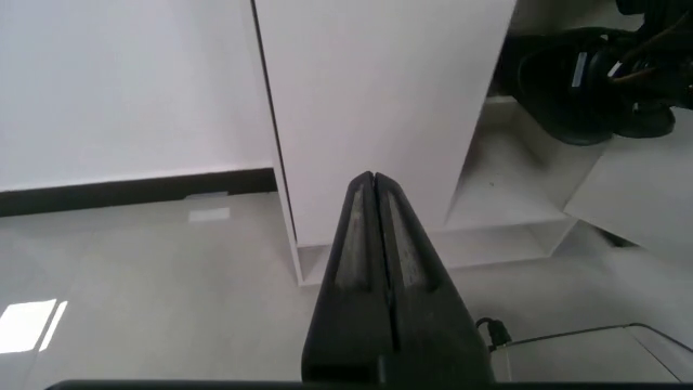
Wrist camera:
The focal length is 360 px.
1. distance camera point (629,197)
432 millimeters
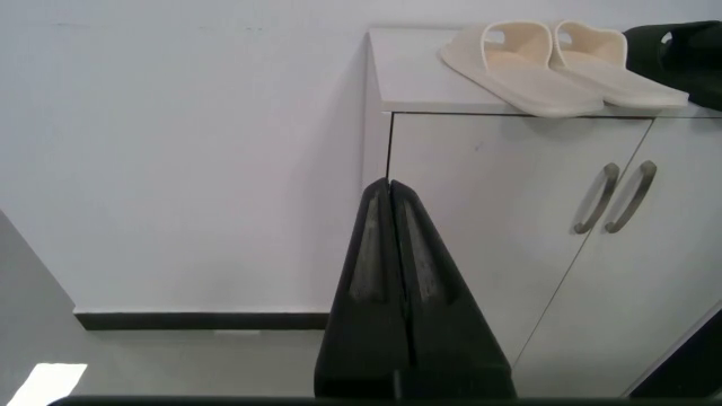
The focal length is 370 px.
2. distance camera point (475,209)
307 millimeters
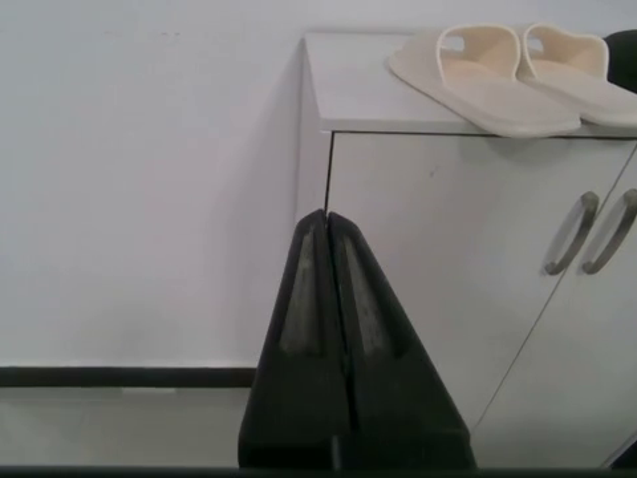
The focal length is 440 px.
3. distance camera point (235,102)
437 millimeters
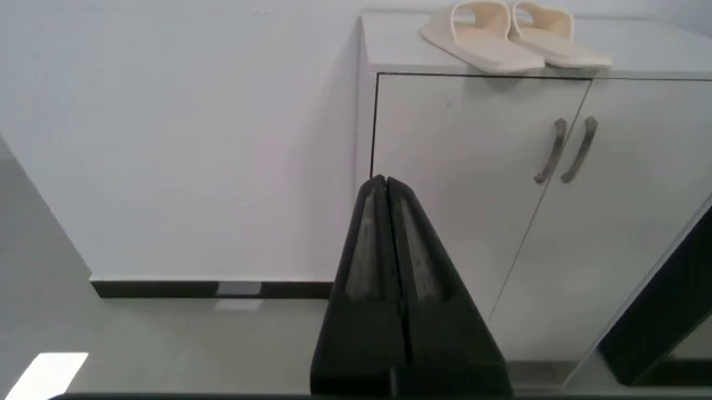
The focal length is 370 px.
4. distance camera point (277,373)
657 millimeters
